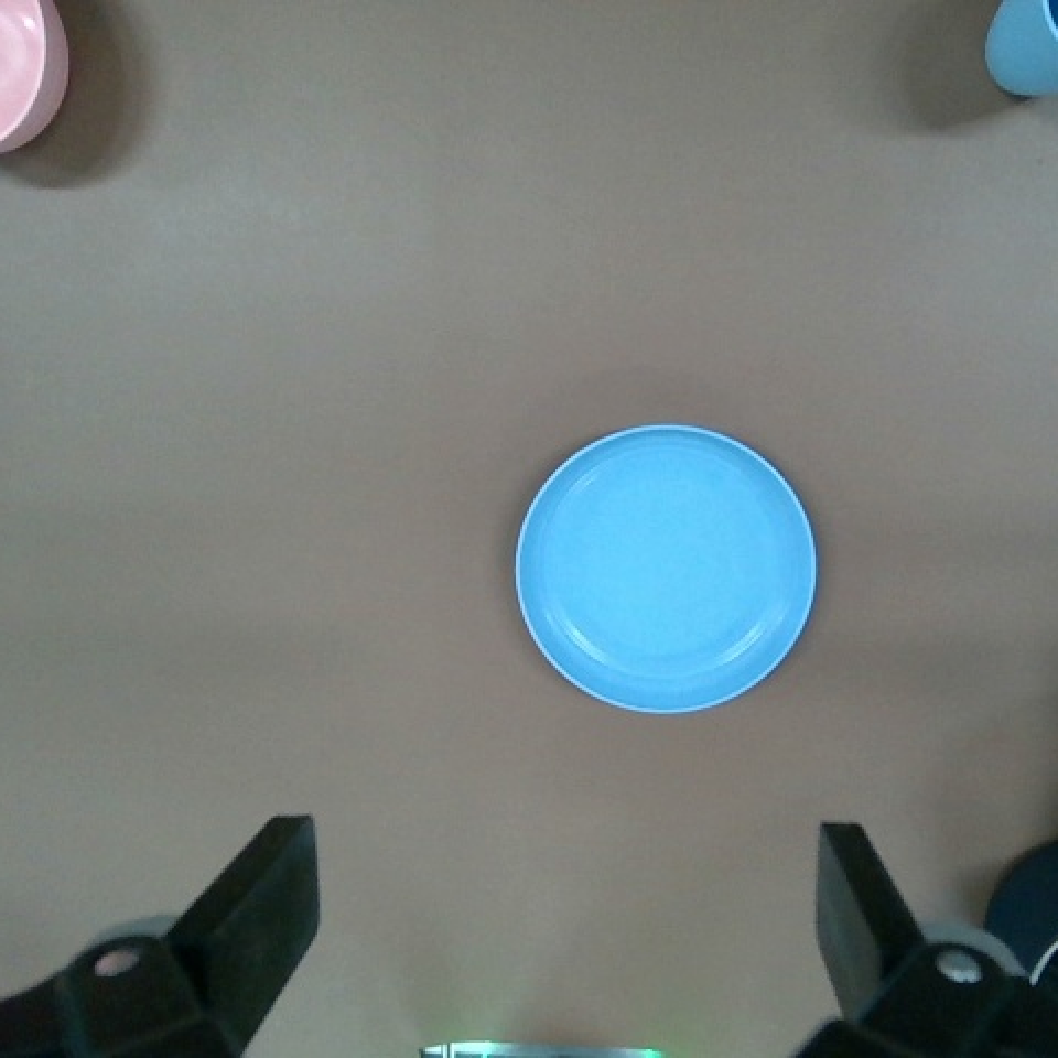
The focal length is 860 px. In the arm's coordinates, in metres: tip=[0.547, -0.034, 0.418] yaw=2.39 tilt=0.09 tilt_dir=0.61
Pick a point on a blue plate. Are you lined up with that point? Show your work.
Blue plate: at (666, 552)
Spot straight below the gripper: (620, 494)
Gap right in the image ~ 0.030 m
Gap up in the image ~ -0.040 m
Image right, in the arm's axes = (cos(yaw), sin(yaw)) = (cos(2.39), sin(2.39)) = (-0.731, 0.683)
Image up, in the arm's axes = (-sin(yaw), cos(yaw)) = (-0.683, -0.731)
Move = gap right * image right + gap up * image up = 0.030 * (-0.731, 0.683) + (-0.040) * (-0.683, -0.731) = (0.005, 0.050) m
Target = tip + move = (0.547, -0.034) + (0.005, 0.050) = (0.552, 0.016) m
Distance to move = sqrt(0.005**2 + 0.050**2) = 0.050 m
Lined up (within 0.02 m)? 0.050 >= 0.02, so no
